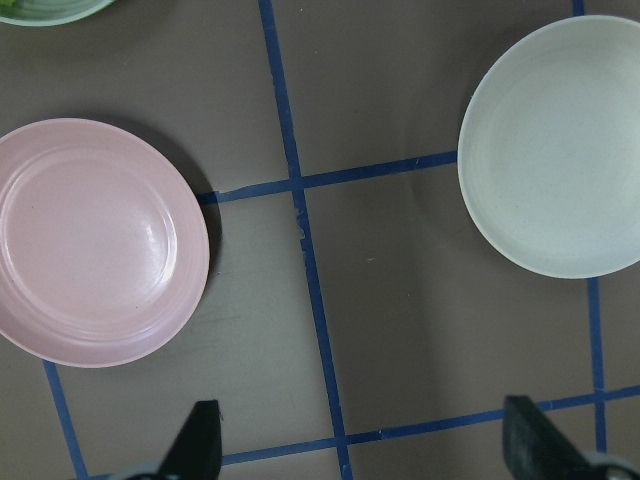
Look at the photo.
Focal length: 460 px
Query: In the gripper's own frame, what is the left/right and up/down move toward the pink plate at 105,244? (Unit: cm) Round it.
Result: 20 centimeters left; 3 centimeters up.
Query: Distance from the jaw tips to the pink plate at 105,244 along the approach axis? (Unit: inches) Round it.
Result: About 9 inches.
